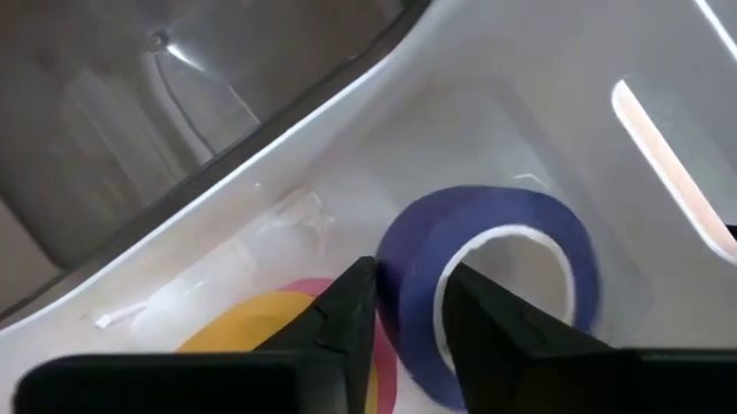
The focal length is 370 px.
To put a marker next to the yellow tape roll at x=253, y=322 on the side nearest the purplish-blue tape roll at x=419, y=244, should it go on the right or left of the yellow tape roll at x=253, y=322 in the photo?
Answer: right
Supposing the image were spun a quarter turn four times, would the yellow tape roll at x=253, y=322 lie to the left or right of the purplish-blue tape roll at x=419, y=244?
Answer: left
